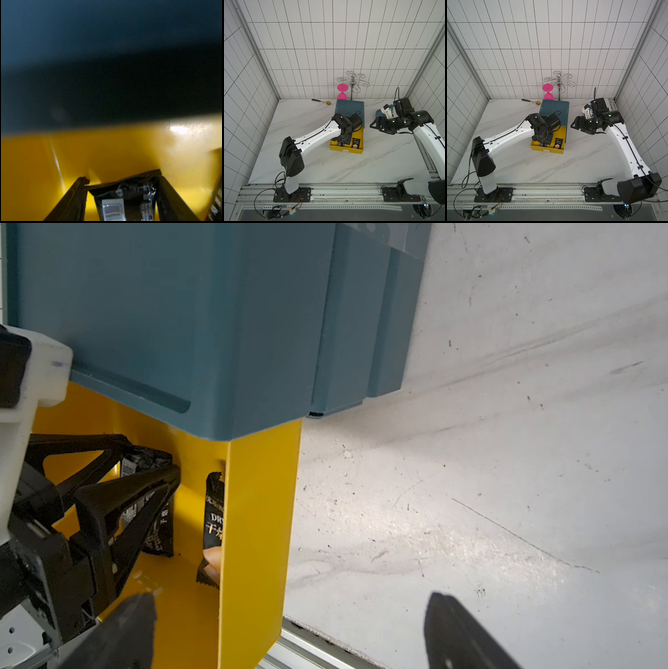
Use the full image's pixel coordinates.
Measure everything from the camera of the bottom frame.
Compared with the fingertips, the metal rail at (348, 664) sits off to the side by 6 cm to the right.
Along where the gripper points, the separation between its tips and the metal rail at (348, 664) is 17 cm.
